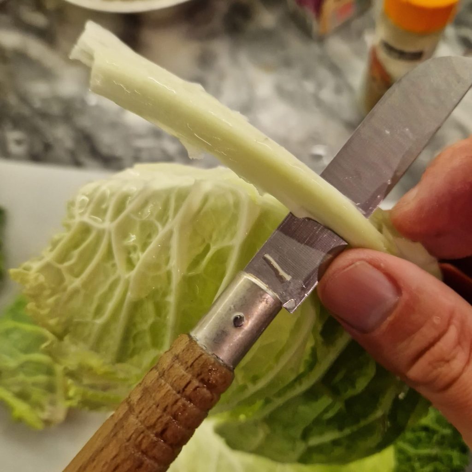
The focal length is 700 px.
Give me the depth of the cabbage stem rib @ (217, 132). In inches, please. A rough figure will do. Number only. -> 7
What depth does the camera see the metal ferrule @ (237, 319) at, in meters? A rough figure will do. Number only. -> 0.17
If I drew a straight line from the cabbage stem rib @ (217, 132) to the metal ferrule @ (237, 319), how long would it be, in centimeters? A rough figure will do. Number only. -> 5
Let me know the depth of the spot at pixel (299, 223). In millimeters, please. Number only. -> 185
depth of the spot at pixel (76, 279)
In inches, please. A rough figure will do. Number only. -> 8
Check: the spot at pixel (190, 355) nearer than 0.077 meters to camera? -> nope
